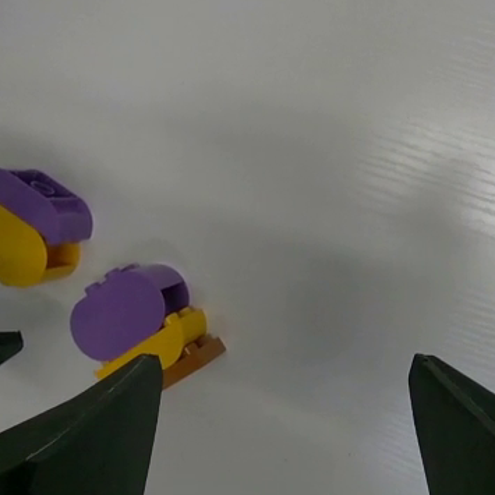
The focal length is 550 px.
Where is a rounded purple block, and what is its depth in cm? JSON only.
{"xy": [124, 307], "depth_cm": 29.5}
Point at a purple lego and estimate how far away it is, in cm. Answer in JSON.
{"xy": [25, 193], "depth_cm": 30.1}
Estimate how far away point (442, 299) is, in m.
0.28
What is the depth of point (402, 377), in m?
0.29
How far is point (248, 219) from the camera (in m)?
0.30
